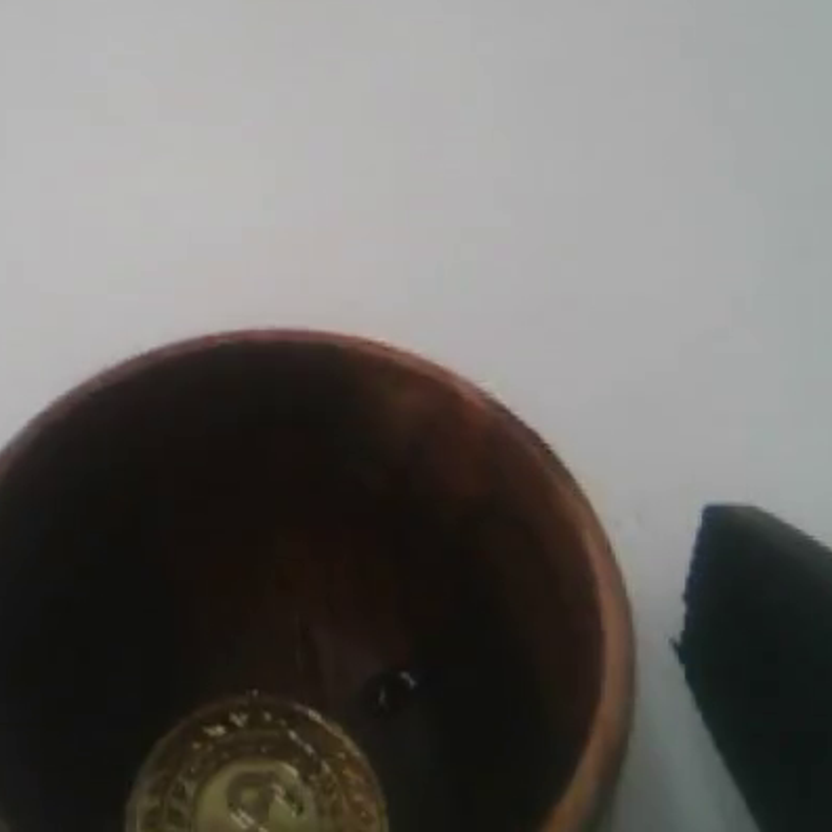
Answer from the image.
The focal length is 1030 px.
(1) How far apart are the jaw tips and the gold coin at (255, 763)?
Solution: about 4.6 centimeters
